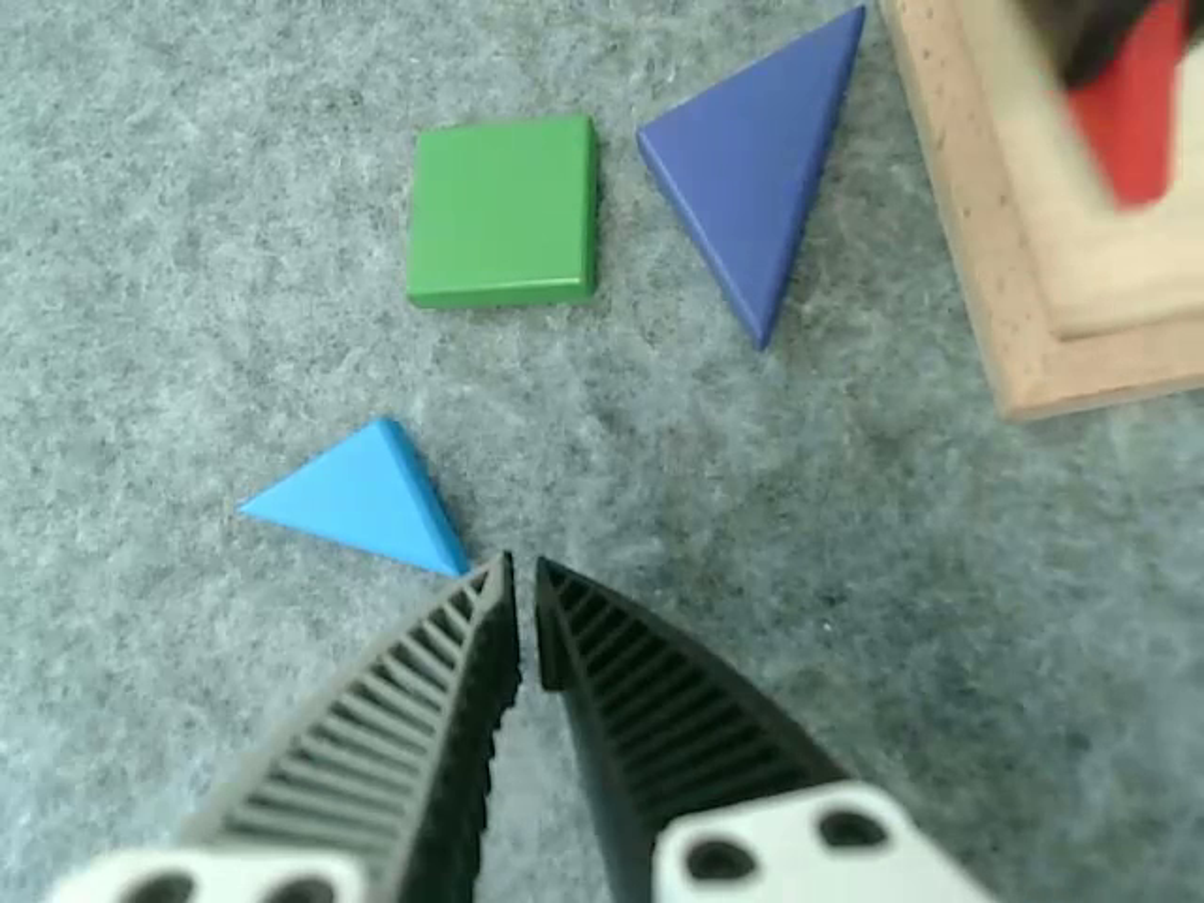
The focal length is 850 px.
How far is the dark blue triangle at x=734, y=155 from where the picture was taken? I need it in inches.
6.3
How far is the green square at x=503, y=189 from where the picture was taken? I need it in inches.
6.5
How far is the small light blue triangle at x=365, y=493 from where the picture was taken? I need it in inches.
6.4
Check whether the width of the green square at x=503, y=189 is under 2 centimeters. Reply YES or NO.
NO
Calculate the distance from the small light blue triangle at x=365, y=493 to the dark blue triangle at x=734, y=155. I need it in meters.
0.094
